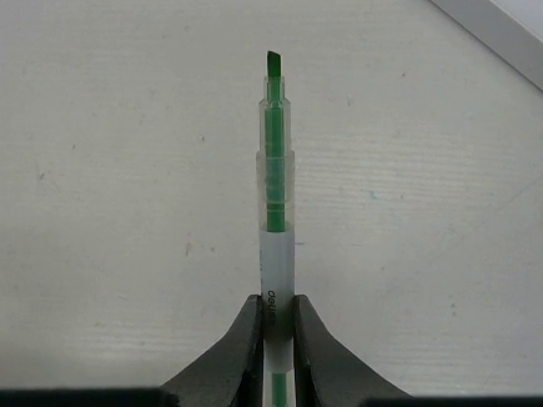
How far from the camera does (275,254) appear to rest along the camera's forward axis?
0.469 feet

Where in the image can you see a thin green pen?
[273, 181]

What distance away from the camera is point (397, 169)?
0.917 ft

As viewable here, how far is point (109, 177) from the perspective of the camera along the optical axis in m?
0.296

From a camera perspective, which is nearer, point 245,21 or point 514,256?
point 514,256

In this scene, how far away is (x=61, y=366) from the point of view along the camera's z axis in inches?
11.46

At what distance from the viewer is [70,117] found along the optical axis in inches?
11.87

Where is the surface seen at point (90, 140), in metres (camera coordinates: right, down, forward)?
(-0.108, -0.037, 0.299)

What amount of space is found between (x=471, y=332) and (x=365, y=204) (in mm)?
94

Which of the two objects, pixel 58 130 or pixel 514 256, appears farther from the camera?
pixel 58 130

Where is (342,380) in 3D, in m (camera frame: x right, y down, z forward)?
(0.012, 0.031, 0.084)

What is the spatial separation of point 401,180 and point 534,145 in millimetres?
77

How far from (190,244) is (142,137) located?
6.9 cm

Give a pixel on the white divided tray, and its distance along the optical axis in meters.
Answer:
(524, 38), 0.246 meters

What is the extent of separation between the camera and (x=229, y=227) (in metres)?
0.287

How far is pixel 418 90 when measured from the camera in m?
0.281

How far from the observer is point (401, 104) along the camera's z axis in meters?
0.282

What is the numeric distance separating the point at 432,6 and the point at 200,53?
136mm
